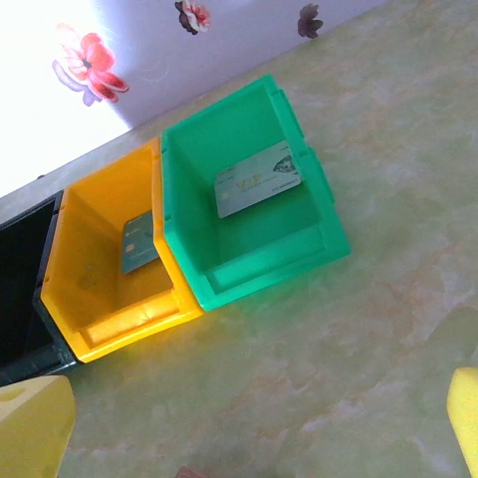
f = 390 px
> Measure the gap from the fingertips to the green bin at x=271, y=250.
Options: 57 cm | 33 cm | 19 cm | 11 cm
19 cm
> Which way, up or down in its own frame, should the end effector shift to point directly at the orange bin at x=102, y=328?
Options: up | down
down
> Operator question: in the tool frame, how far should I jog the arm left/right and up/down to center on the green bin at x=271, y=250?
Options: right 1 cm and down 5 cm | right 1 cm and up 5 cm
right 1 cm and down 5 cm
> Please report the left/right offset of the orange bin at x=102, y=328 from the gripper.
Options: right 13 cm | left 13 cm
left 13 cm
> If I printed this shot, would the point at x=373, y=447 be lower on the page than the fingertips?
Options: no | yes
yes
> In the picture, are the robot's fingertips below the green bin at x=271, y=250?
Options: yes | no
yes
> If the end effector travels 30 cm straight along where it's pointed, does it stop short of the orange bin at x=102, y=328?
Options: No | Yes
No
